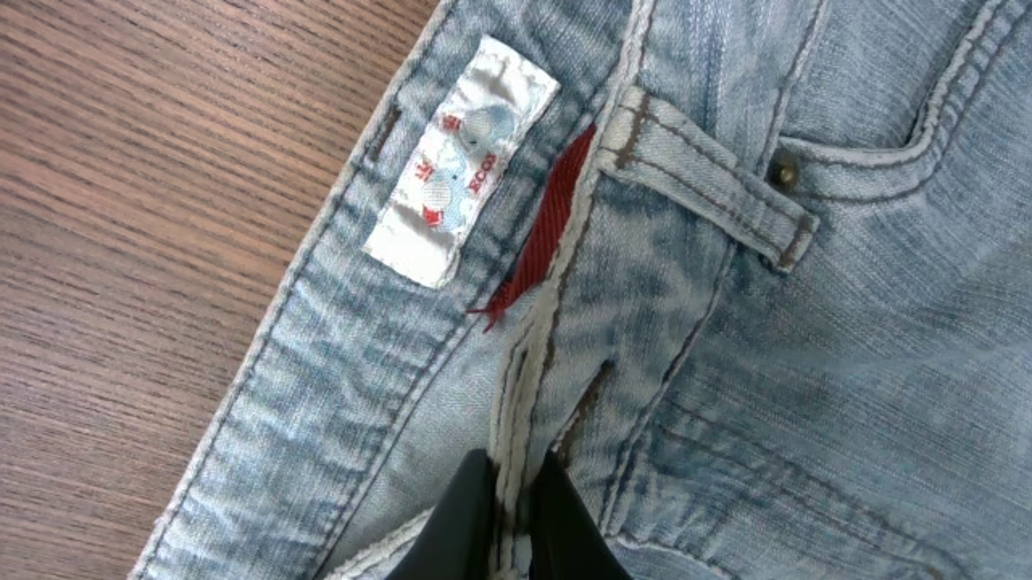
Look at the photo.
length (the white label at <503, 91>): 5.1 cm
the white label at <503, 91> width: 1.8 cm
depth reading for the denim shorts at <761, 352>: 13.3 cm
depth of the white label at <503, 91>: 10.6 cm
